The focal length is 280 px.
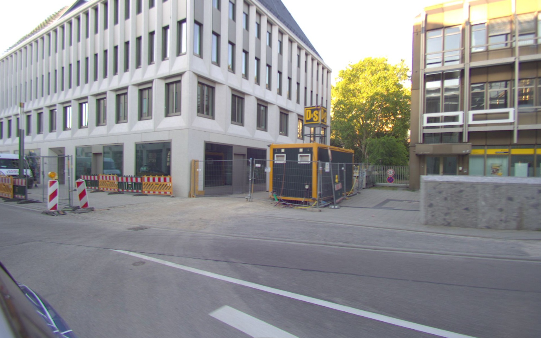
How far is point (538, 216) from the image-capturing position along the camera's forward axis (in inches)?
265

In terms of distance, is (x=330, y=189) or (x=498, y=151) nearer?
(x=330, y=189)

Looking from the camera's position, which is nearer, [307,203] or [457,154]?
[307,203]

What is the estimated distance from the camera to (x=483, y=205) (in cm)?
731

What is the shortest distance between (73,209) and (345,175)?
1253 centimetres

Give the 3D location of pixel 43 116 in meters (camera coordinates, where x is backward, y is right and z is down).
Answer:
(-24.58, -19.47, -4.37)

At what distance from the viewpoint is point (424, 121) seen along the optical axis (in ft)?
62.1

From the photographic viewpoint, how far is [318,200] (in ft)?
40.9

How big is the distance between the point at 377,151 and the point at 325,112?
27.5 meters

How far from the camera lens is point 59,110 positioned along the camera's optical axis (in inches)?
907

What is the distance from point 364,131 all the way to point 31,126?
53688mm

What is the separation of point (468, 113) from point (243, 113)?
1447 centimetres

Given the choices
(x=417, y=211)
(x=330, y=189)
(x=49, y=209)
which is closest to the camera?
(x=49, y=209)

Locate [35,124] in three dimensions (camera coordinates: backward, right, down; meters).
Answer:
(-25.81, -21.17, -3.88)

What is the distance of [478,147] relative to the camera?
18.8 metres

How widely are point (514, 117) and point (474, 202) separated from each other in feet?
44.9

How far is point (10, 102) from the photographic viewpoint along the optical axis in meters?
29.5

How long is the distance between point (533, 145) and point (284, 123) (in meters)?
16.8

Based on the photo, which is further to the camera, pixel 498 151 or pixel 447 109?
pixel 447 109

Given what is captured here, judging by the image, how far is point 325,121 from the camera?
15.6m

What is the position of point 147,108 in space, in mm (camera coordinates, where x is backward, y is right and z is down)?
(-17227, -7292, -3571)

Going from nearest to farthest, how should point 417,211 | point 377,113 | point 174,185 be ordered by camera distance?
point 417,211 < point 174,185 < point 377,113

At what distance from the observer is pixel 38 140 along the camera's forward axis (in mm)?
25171
